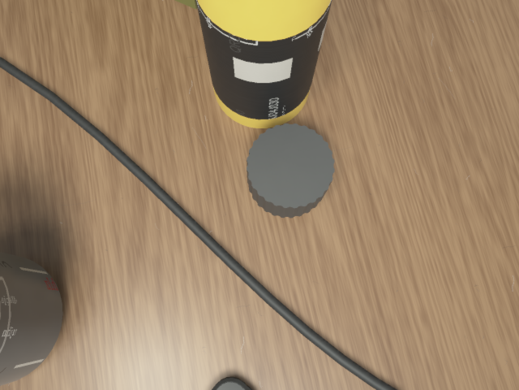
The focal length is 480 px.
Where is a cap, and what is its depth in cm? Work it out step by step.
Location: (289, 170)
Endpoints: (290, 124), (290, 217)
Apparent size = 217 - 124 = 93 px
True size ~ 5.4 cm
Depth = focal length * true size / apparent size = 480 * 5.4 / 93 = 27.9 cm
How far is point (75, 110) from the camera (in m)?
0.30
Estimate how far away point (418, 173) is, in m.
0.30
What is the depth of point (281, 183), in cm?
26.8
